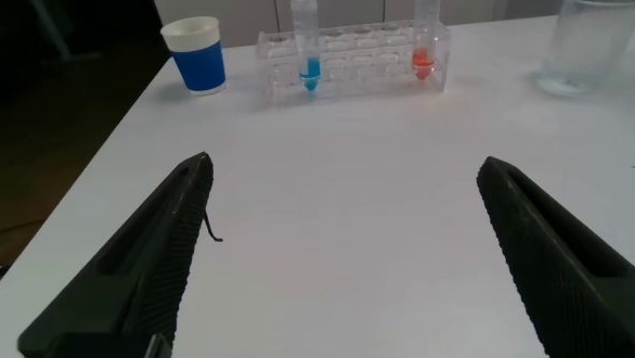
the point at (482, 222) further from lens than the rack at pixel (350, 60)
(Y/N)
N
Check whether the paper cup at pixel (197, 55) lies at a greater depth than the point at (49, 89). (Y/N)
N
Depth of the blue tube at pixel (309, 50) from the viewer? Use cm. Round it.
43 centimeters
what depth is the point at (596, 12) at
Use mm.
369 millimeters
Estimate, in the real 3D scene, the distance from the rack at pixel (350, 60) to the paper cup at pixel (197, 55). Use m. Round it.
0.20 meters
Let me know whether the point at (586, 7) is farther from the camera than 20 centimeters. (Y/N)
Y
